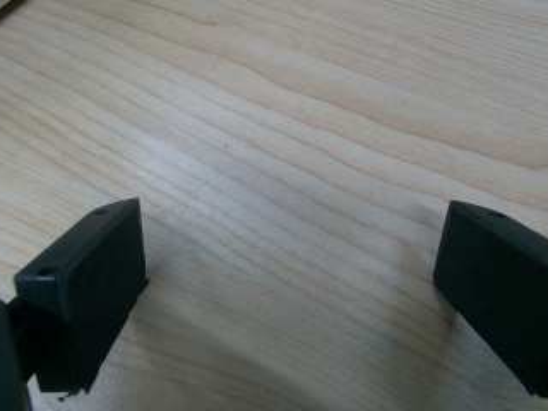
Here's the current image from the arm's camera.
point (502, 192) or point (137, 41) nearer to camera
point (502, 192)
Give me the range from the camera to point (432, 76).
13.8 cm
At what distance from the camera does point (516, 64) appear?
14.2 cm
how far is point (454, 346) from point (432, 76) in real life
9.4 cm
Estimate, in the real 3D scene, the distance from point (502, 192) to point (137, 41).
13.8 cm
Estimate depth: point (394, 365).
9.2 cm
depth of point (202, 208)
11.0 cm
